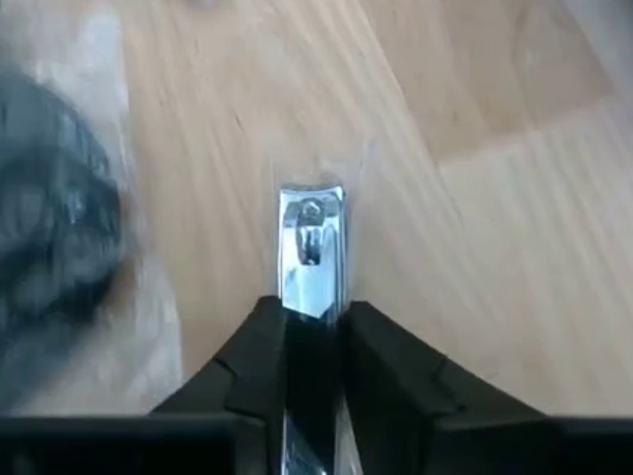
Estimate the camera's range to the slim silvery nail clipper near [308, 241]. [metres] Format: JSON Answer: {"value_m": 0.095}
At what distance from the camera does the spot at [141, 371] appear? [metres] Format: JSON Answer: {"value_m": 0.095}
Find the distance between the spot at [499, 154] and the camera. [metres] Format: JSON Answer: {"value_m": 0.110}
Give me the depth of the spot at [262, 232]. [metres] Format: JSON Answer: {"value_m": 0.100}
If I'm looking through this camera, how far away is the spot at [469, 181]? [metres] Format: JSON Answer: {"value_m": 0.109}
